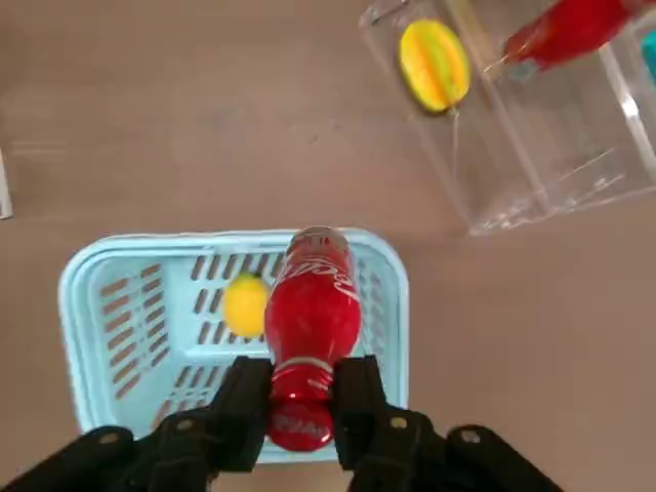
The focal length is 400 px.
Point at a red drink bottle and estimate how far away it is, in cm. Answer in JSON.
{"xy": [303, 419], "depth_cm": 11.9}
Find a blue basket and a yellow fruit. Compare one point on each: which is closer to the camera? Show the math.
Blue basket: at (151, 347), depth ≈ 49.0 cm
Yellow fruit: at (434, 60), depth ≈ 44.3 cm
Comparison: 44.3 < 49.0
Answer: yellow fruit
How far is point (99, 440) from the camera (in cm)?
9.2
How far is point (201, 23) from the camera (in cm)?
48.3
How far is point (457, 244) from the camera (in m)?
0.545
